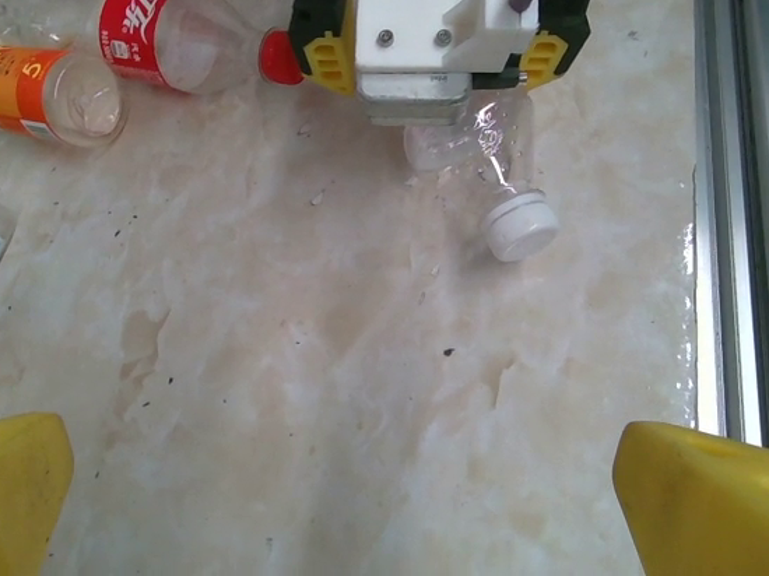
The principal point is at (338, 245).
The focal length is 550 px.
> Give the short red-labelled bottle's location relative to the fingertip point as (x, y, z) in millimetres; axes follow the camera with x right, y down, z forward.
(-98, -161, 243)
